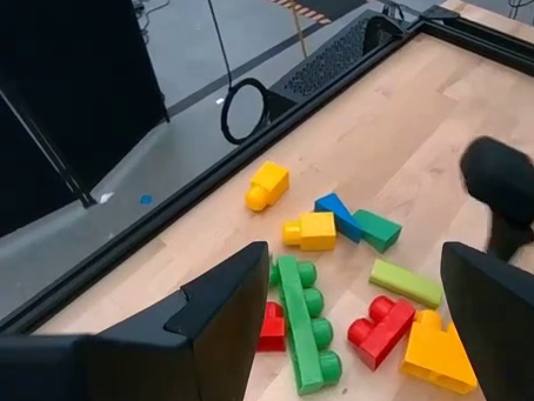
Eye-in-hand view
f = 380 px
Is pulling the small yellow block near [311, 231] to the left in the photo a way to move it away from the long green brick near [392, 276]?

yes

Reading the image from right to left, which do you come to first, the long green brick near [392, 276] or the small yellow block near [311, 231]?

the long green brick

